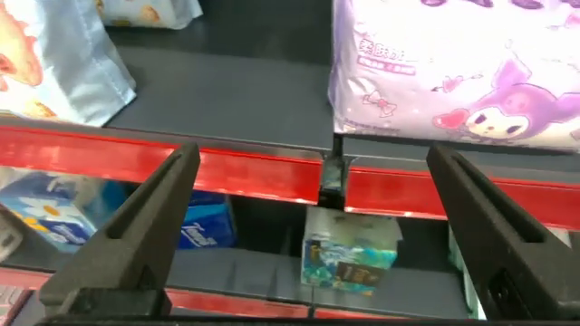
Measured point to point, the surface at (x=474, y=22) and the surface at (x=120, y=63) are 0.29 metres apart.
Relative to the camera, the surface at (x=474, y=22) sits at a depth of 0.18 metres.
The straight-line distance between the surface at (x=353, y=163) and the surface at (x=311, y=181) is 0.04 metres.
